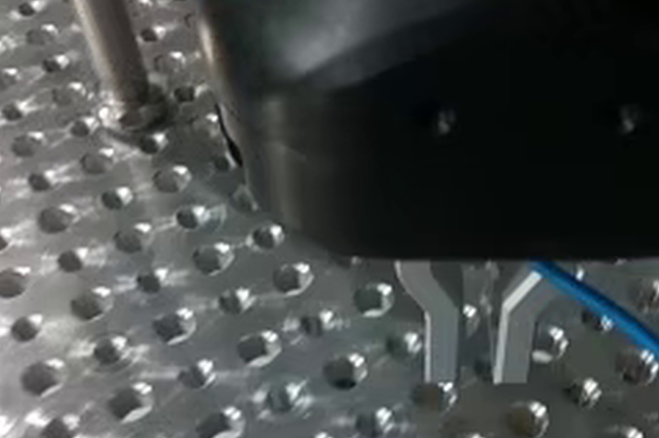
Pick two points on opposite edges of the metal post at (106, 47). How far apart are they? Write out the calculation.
Real span: about 1.1 cm
Opposite edges: (91, 52), (133, 39)
Apparent span = sqrt((133 - 91)^2 + (52 - 39)^2) = 44 px
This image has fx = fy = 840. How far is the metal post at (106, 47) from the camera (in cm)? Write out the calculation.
Distance = focal length * real span / apparent span = 840 * 1.1 / 44 = 21.0 cm
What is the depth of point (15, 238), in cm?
20.2
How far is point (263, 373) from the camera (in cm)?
18.2
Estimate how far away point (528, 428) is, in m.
0.17
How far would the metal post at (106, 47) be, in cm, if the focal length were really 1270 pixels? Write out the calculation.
Distance = focal length * real span / apparent span = 1270 * 1.1 / 44 = 31.8 cm
